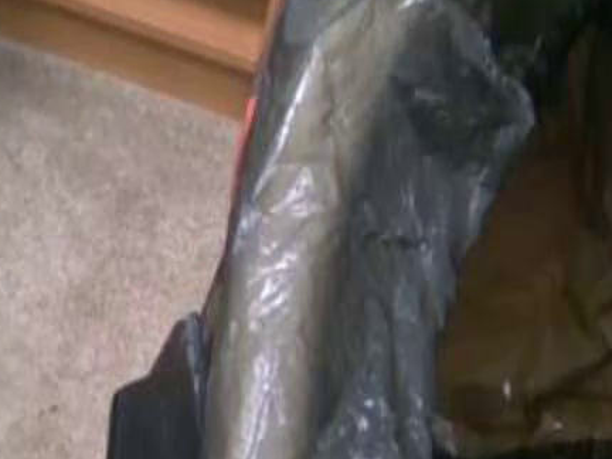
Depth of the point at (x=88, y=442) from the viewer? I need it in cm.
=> I'd estimate 51.6 cm.
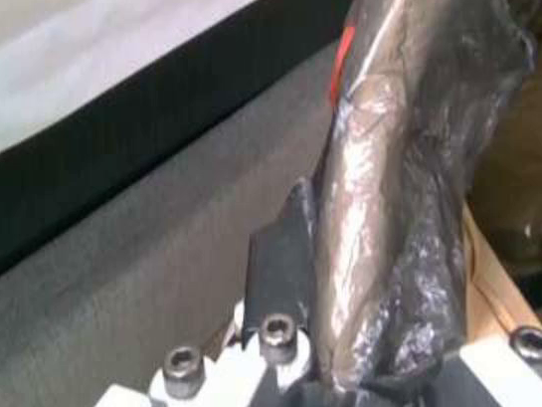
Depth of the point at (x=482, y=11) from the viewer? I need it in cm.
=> I'd estimate 12.4 cm.
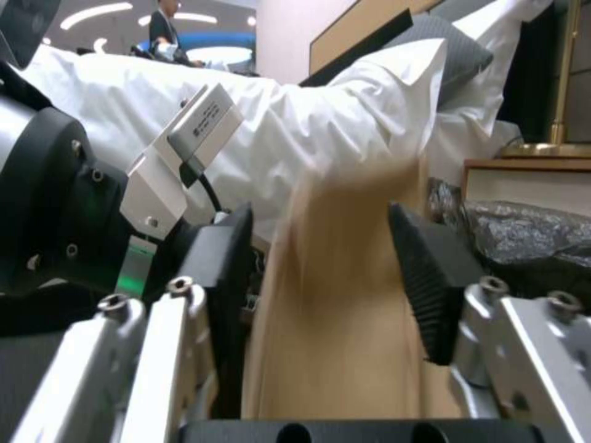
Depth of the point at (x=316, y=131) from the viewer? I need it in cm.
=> I'd estimate 54.5 cm.
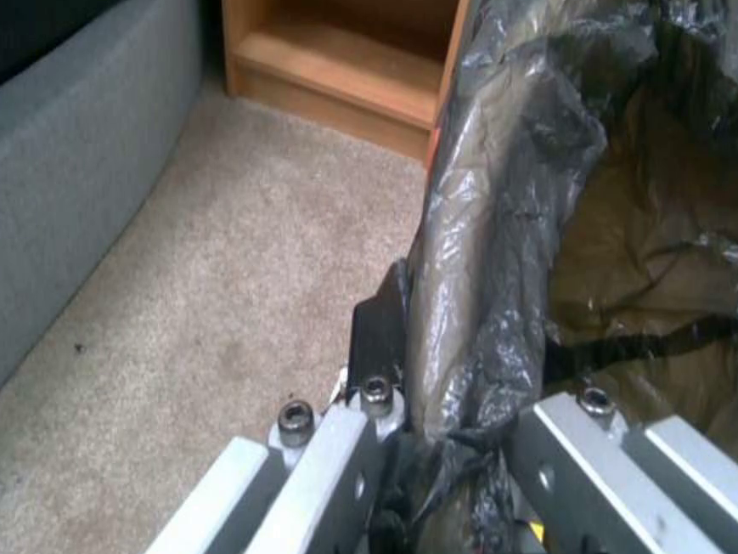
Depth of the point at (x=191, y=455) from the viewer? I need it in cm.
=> I'd estimate 42.5 cm.
